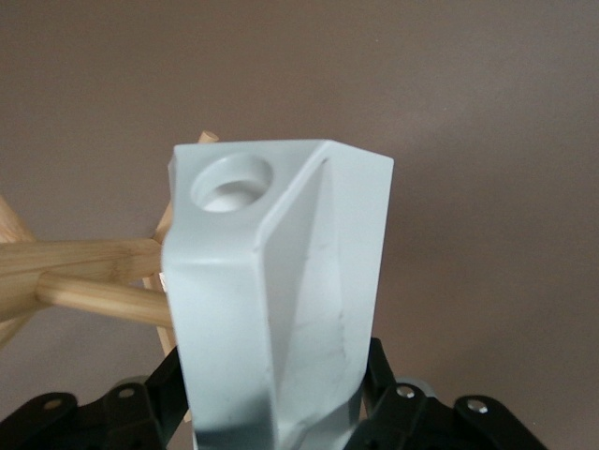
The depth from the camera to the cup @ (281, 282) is 0.112 m.
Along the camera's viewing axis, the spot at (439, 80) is 0.378 m out.
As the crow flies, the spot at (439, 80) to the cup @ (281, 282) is 0.351 m.
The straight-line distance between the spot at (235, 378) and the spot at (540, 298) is 0.384 m.
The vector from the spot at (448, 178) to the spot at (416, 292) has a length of 0.123 m.
